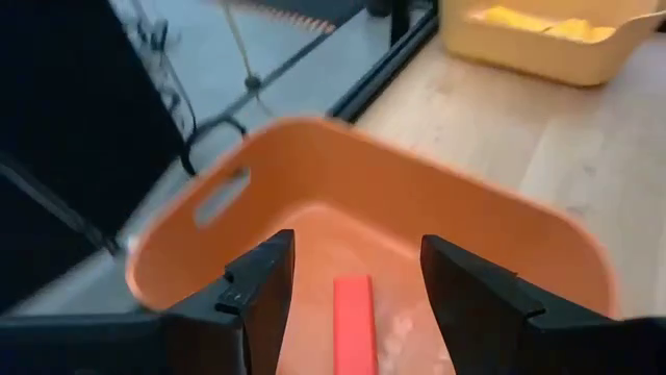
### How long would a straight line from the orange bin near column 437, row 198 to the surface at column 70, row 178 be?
around 125.9 cm

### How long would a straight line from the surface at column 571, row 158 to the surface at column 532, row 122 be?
around 5.1 cm

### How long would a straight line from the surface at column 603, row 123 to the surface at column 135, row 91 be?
around 133.0 cm

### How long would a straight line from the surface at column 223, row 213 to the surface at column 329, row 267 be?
around 8.1 cm

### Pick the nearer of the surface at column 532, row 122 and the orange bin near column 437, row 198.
the orange bin near column 437, row 198

